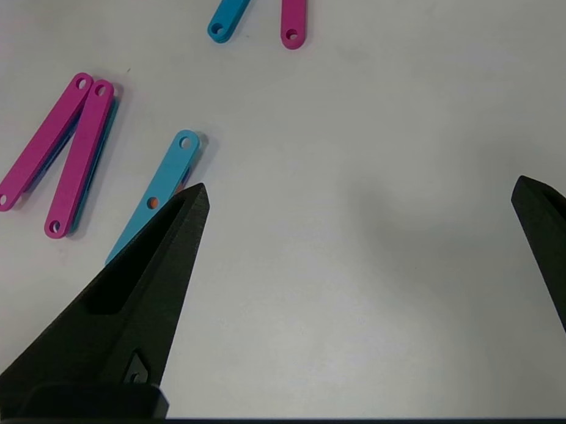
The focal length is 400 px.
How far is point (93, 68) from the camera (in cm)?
33.4
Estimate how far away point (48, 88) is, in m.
0.338
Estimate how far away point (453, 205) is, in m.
0.261
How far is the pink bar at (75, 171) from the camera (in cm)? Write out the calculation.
Physical size ≈ 12.9 cm
Edges: (54, 238), (105, 80)
Apparent size = sqrt((105 - 54)^2 + (238 - 80)^2) = 166 px
Distance from the camera = focal length * physical size / apparent size = 400 * 12.9 / 166 = 31.1 cm
